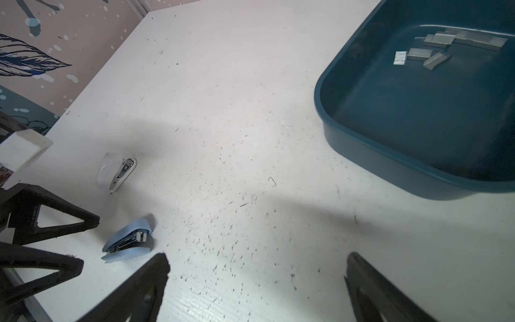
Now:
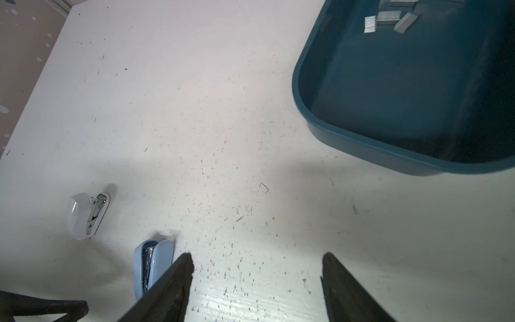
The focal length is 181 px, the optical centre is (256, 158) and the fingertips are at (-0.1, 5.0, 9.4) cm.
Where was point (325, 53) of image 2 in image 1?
[352, 73]
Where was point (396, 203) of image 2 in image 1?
[399, 222]
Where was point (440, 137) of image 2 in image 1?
[453, 165]
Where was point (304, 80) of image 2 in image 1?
[327, 90]
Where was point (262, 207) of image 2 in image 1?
[267, 199]
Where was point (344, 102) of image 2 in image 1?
[363, 119]
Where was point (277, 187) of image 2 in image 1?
[284, 183]
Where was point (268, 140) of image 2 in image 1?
[285, 141]
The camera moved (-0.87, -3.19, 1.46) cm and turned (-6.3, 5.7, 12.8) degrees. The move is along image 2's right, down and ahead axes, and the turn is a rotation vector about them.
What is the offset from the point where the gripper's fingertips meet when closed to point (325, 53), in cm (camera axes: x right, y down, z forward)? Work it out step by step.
Same point in image 1: (352, 73)
Lens distortion: small
With the camera's turn undone = (352, 73) rotated by (6.3, -5.7, -12.8) degrees = (312, 34)
Shift in y = 34 - 53 = -19 px
Pixels from centre = 34 - 158 = -124 px
Depth = (focal length · move down - pixels from centre · move ahead) / shift = (181 · (-3.19) - (-124) · 1.46) / (-19) = (-577.39 - (-181.04)) / (-19) = -396.35 / (-19) = 20.9 cm
Right of the camera ≈ 7.9 cm
Down from the camera ≈ -11.4 cm
Offset = (right, down, depth) - fingertips = (7.9, -11.4, 20.9) - (-0.1, 5.0, 9.4) = (8.0, -16.4, 11.5) cm
Between the fingers? no
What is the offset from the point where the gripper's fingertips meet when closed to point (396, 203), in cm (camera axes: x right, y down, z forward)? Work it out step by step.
Same point in image 1: (399, 222)
Lens distortion: small
With the camera's turn undone = (399, 222) rotated by (6.3, -5.7, -12.8) degrees = (377, 169)
Shift in y = 169 - 203 = -34 px
Pixels from centre = 169 - 158 = 11 px
Depth = (focal length · move down - pixels from centre · move ahead) / shift = (181 · (-3.19) - 11 · 1.46) / (-34) = (-577.39 - 16.06) / (-34) = -593.45 / (-34) = 17.5 cm
Right of the camera ≈ 13.5 cm
Down from the camera ≈ 4.1 cm
Offset = (right, down, depth) - fingertips = (13.5, 4.1, 17.5) - (-0.1, 5.0, 9.4) = (13.6, -0.9, 8.1) cm
Between the fingers? no
